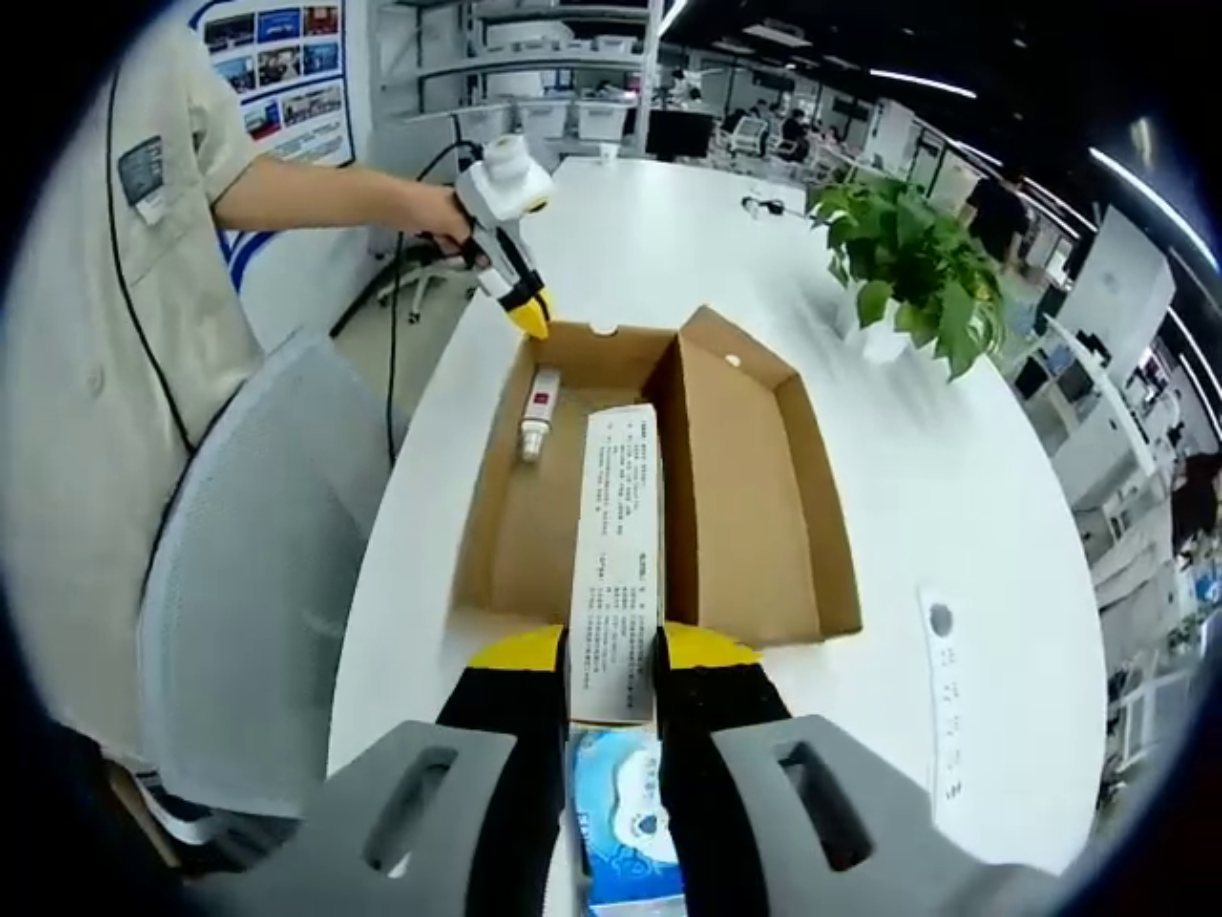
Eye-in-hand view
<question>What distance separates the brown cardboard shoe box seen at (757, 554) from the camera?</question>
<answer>28.6 cm</answer>
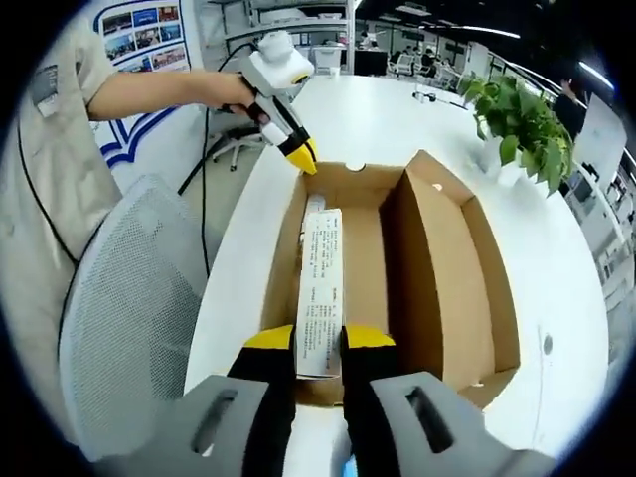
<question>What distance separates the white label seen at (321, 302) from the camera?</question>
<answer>11.9 cm</answer>
